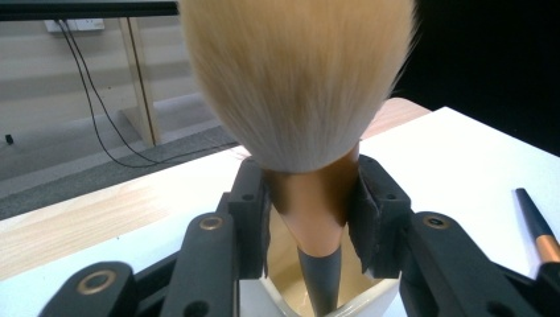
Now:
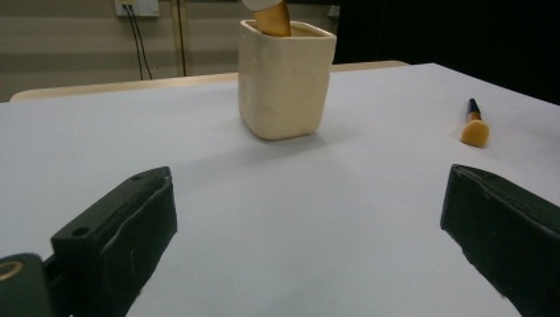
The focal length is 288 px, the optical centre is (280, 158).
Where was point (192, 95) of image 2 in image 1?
[152, 255]
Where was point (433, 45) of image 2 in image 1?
[422, 54]
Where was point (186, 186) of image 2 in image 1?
out of view
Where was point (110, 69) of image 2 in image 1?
[47, 95]
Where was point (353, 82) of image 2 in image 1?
hidden
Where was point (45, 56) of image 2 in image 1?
out of view
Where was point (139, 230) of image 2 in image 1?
on the gripper
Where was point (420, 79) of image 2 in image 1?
[447, 147]
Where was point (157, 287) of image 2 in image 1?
out of view
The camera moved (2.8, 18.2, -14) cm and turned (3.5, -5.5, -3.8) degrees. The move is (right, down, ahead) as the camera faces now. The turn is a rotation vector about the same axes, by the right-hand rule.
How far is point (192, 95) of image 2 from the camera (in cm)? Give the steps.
Match in image 1: (152, 255)
Lens distortion: small
Without the rotation = (152, 255) rotated by (-3.5, 5.5, 3.8) degrees = (175, 263)
Shift in y = 263 − 95 = 168 px
Pixels from centre = 263 − 158 = 105 px
Depth = (focal length × move down − pixels from centre × move ahead) / shift = (288 × 18.2 − 105 × (-14)) / 168 = (5241.6 − (-1470)) / 168 = 6711.6 / 168 = 40.0 cm
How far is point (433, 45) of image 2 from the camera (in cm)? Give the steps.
Match in image 1: (422, 54)
Lens distortion: small
Without the rotation = (422, 54) rotated by (-3.5, 5.5, 3.8) degrees = (461, 79)
Shift in y = 79 − 45 = 34 px
Pixels from centre = 79 − 158 = -79 px
Depth = (focal length × move down − pixels from centre × move ahead) / shift = (288 × 18.2 − (-79) × (-14)) / 34 = (5241.6 − 1106) / 34 = 4135.6 / 34 = 121.6 cm
